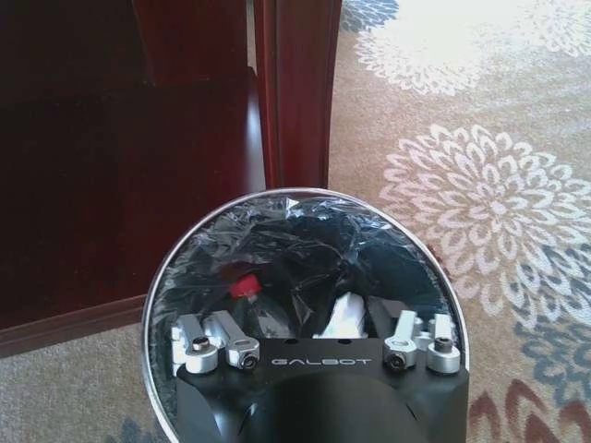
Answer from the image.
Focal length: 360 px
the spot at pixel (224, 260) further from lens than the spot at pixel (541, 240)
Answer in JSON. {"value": false}
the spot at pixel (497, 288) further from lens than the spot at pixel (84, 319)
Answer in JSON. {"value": true}
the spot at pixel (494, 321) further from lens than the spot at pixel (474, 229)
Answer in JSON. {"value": false}
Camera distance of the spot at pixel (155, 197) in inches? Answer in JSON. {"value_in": 21.3}
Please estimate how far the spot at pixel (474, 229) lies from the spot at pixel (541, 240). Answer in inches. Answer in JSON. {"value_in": 4.8}
